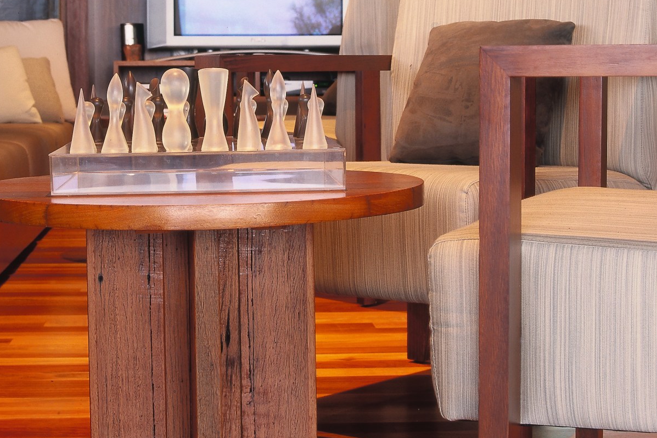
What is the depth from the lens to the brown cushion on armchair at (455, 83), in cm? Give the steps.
Opposite edges: (390, 160), (573, 23)
Physical size across the view ≈ 44.4 cm
Size in pixels = √((573 − 390)² + (160 − 23)²) = 229 px
Focal length ≈ 1140 px
Distance = focal length × physical size / size in pixels = 1140 × 44.4 / 229 = 221.0 cm
